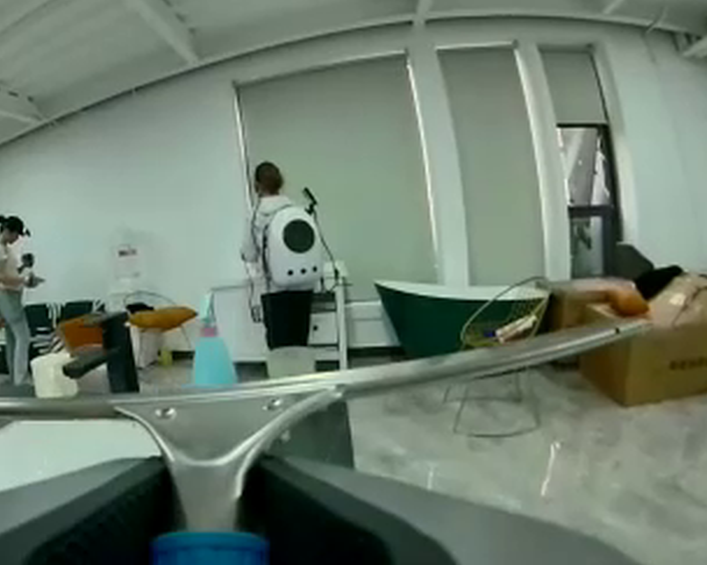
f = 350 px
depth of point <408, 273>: 3.1 m
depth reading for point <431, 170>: 2.9 m
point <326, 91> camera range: 2.9 m
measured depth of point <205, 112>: 2.7 m
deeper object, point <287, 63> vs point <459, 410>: point <287, 63>
